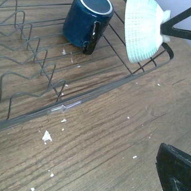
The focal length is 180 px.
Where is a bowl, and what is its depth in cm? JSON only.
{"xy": [143, 27], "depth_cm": 26.2}
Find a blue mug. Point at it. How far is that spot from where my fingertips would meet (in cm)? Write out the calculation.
Where the fingertips would meet: at (73, 156), depth ≈ 9.5 cm
Blue mug: at (85, 18), depth ≈ 34.1 cm
Forward = object depth − fingertip depth = 34.1 − 9.5 = 24.6 cm
Right of the fingertips ≈ 2.4 cm
Down from the fingertips ≈ -17.3 cm
Straight-line distance = √(forward² + right² + down²) = √(24.6² + 2.4² + (-17.3)²) = 30.2 cm
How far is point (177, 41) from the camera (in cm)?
61.4
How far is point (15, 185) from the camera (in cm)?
24.3
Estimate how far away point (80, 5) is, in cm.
33.2
